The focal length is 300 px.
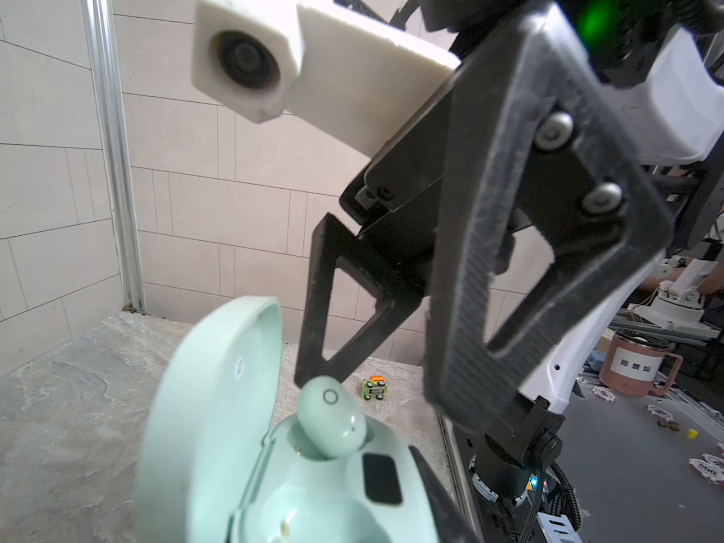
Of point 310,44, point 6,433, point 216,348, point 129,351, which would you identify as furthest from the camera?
point 129,351

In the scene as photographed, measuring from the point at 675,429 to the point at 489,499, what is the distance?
1.538 feet

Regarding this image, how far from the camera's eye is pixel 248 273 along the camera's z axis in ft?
2.282

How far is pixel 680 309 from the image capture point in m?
1.017

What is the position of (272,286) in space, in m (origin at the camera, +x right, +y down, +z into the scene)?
(-0.216, 0.035, 0.703)

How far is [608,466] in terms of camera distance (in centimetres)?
49.8

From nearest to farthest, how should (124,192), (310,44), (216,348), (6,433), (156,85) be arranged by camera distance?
(216,348)
(310,44)
(6,433)
(156,85)
(124,192)

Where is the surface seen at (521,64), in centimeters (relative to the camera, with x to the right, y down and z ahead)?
(3.1, -3.8, 6.6)

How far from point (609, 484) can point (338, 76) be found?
0.626m

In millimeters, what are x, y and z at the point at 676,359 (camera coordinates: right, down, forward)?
(640, 169, 675)

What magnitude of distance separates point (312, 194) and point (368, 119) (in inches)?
21.42

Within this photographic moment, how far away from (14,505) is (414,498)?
48.8cm

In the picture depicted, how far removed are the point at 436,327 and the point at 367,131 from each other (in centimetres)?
8.2

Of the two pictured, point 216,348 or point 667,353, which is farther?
point 667,353

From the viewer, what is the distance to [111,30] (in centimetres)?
55.2

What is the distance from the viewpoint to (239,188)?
639 mm

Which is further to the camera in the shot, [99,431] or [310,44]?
[99,431]

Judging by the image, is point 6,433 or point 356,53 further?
point 6,433

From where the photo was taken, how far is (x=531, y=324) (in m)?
0.072

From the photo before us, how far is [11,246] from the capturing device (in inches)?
17.67

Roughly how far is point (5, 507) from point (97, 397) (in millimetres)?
164

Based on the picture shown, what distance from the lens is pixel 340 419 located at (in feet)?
0.266

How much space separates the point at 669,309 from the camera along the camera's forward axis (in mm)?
1030
